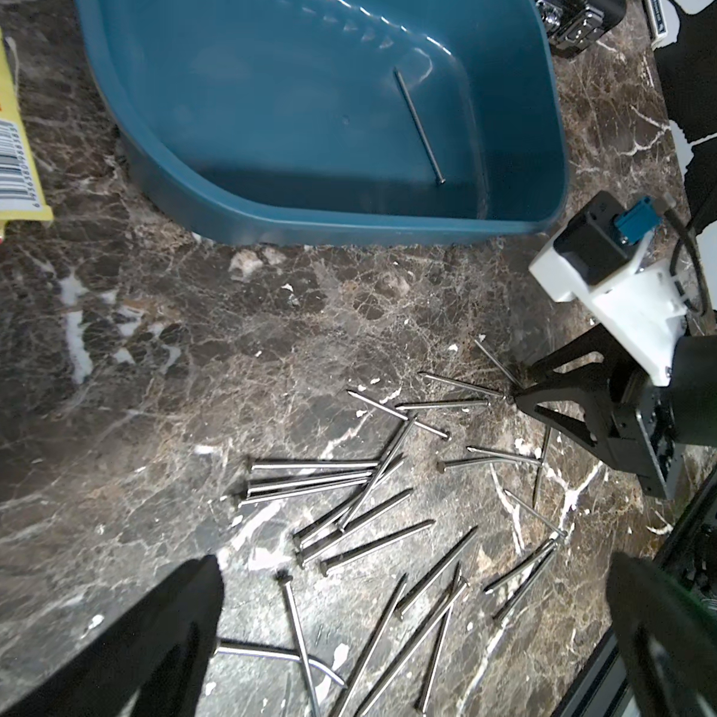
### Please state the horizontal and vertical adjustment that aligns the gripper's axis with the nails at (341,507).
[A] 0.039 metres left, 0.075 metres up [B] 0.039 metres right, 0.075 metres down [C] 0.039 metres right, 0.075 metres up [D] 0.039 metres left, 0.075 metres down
D

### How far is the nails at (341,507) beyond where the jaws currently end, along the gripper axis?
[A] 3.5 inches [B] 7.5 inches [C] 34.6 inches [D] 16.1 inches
A

